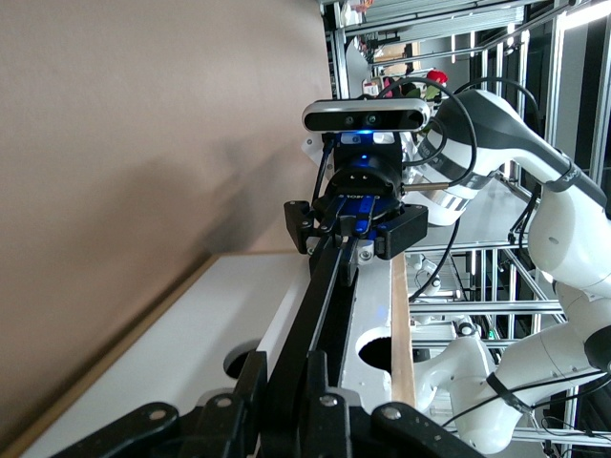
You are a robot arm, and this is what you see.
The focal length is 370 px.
Estimate how far from the lens the spot located at x=322, y=286 is. Measure in centimeters.
Answer:
21.1 centimeters
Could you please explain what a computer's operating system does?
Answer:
An operating system manages a computer's hardware and lets other programs run on it.
What is the depth value of the spot at pixel x=58, y=285? Measure in centimeters.
Answer:
22.8 centimeters
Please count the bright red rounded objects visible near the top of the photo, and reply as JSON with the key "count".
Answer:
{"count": 1}
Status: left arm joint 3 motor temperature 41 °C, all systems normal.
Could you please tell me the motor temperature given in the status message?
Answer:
The motor temperature is 41 °C.
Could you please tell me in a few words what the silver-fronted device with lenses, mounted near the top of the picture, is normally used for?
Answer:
Capturing images or video
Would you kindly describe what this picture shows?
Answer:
A sideways view shows a white robot arm with a black gripper and a camera attached, beside a white surface with holes, with metal framing and cables in the background.
